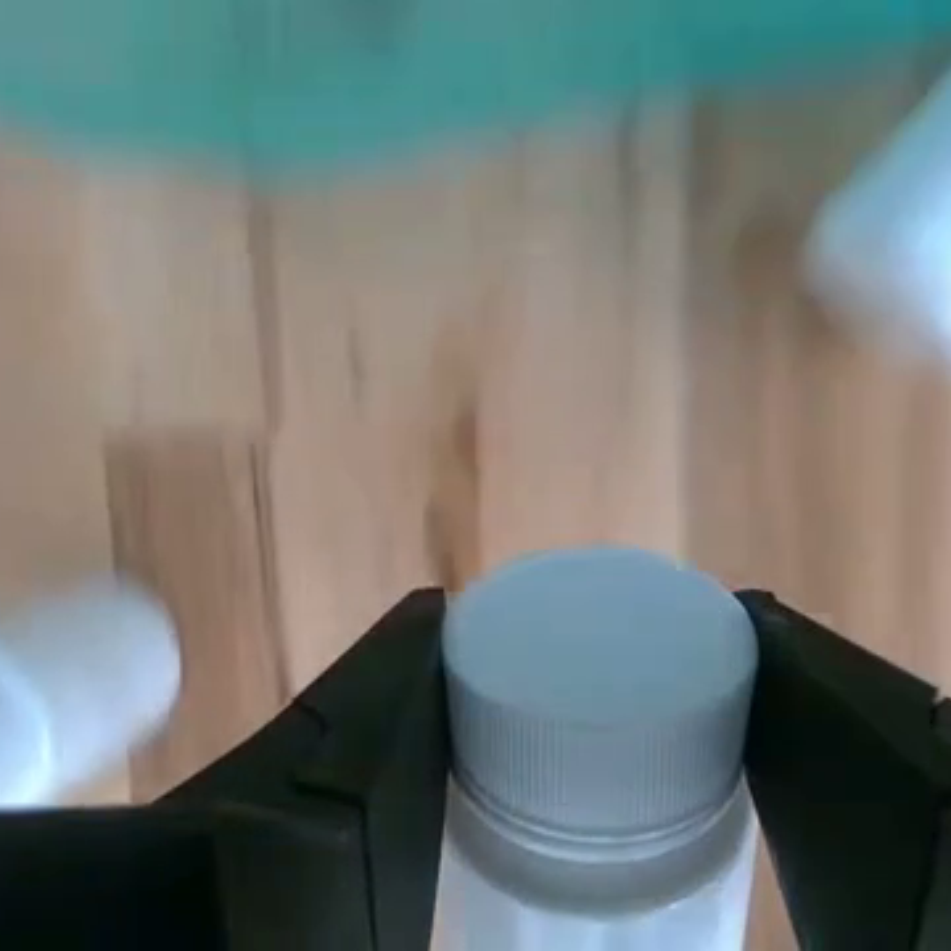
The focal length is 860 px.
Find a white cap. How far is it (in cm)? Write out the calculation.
Pixel: (598, 637)
Opposite edges: (450, 693), (751, 693)
Size in the image = 751 - 450 = 301 px
Real size ≈ 3.0 cm
Depth = focal length * real size / size in the image = 860 * 3.0 / 301 = 8.6 cm
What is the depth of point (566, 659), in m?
0.087
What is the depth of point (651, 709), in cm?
8.1
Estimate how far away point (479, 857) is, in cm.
9.0
